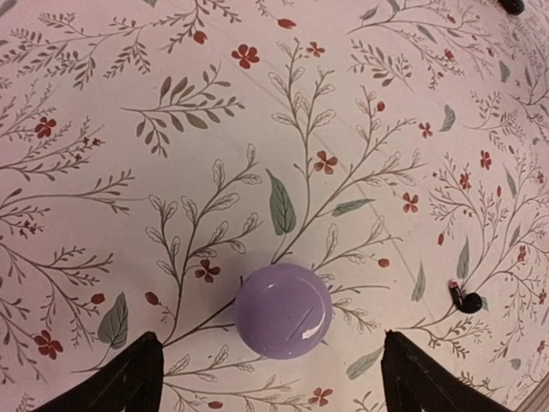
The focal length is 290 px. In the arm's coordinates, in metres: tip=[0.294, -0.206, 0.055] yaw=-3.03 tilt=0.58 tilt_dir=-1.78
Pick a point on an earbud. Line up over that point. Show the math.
Earbud: at (469, 304)
Going straight down, the gripper lands at: (258, 323)
Error right in the picture: about 0.150 m
Error up in the picture: about -0.012 m, after correcting for the viewing angle (in raw pixels, the point is above the landing spot)
Picture right, in the arm's axes = (cos(yaw), sin(yaw)) = (cos(-3.03), sin(-3.03)) = (-0.994, -0.111)
Picture up, in the arm's axes = (-sin(yaw), cos(yaw)) = (0.111, -0.994)
Move = error right * picture right + error up * picture up = 0.150 * (-0.994, -0.111) + (-0.012) * (0.111, -0.994) = (-0.150, -0.005) m
New position = tip + move = (0.294, -0.206) + (-0.150, -0.005) = (0.144, -0.211) m
Length of the move = sqrt((-0.150)^2 + (-0.005)^2) = 0.150 m
Lined up to begin with (within 0.02 m)? 0.150 >= 0.02, so no
